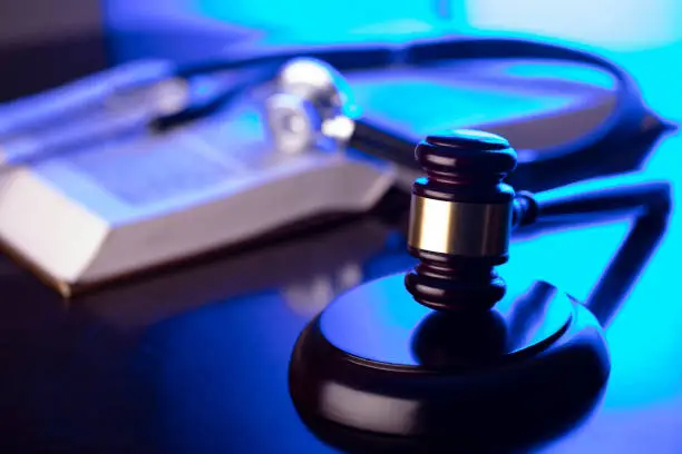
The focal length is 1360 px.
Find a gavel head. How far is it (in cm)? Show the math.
Pixel: (460, 221)
Endpoints: (454, 311), (469, 130)
Apparent size = √((469 − 454)² + (311 − 130)²) = 182 px
True size ≈ 8.2 cm
Distance = focal length × true size ÷ apparent size = 1360 × 8.2 ÷ 182 = 61.3 cm
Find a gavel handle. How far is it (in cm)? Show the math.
Pixel: (594, 200)
Endpoints: (514, 208), (670, 193)
Apparent size = √((670 − 514)² + (208 − 193)²) = 157 px
True size ≈ 8.7 cm
Distance = focal length × true size ÷ apparent size = 1360 × 8.7 ÷ 157 = 75.4 cm
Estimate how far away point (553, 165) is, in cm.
86.8
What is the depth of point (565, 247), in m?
0.830
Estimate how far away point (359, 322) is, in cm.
63.4
